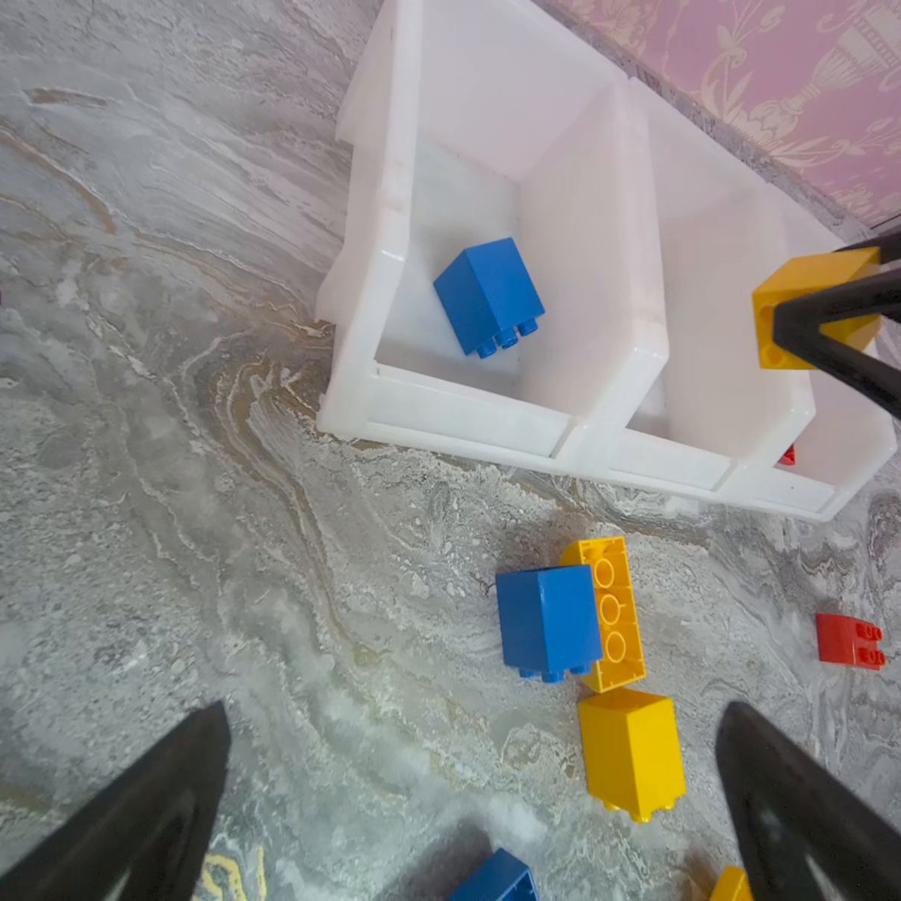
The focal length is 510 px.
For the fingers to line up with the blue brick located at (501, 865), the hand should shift 11 mm to the right.
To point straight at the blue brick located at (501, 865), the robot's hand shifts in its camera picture down.
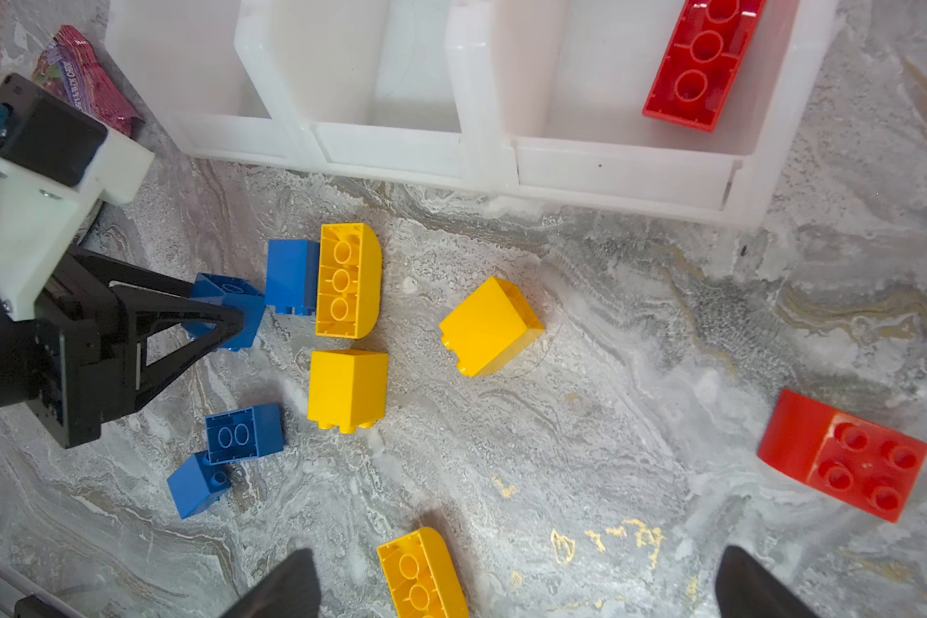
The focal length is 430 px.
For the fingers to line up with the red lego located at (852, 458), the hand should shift 137 mm to the right.
